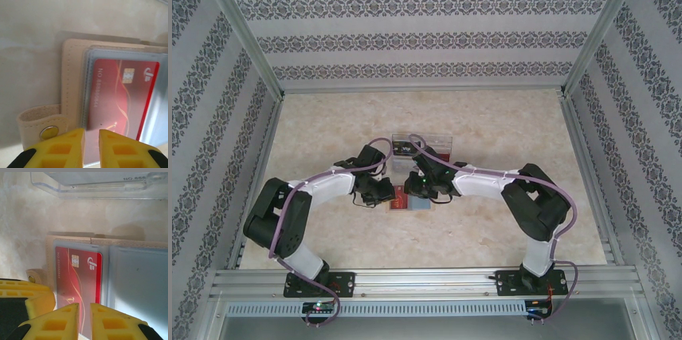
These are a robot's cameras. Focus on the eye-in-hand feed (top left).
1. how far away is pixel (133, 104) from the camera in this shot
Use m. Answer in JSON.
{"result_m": 0.108}
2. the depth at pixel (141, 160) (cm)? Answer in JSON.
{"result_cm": 5.6}
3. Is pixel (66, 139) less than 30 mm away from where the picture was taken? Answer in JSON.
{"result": false}
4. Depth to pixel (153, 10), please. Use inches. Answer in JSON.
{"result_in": 3.8}
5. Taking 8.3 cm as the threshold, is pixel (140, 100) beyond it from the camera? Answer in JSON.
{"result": true}
